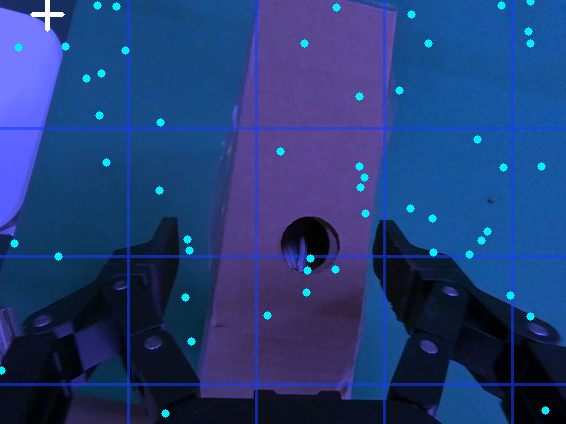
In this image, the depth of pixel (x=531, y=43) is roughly 43.7 centimetres.
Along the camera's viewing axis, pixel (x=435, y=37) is 43.1 centimetres out.
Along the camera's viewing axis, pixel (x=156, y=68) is 40.3 centimetres out.
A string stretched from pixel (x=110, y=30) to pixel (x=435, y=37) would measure 35.2 centimetres.
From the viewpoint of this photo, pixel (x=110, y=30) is 40.5 centimetres away.
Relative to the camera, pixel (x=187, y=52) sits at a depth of 40.7 centimetres.
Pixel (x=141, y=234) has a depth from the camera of 38.5 centimetres.
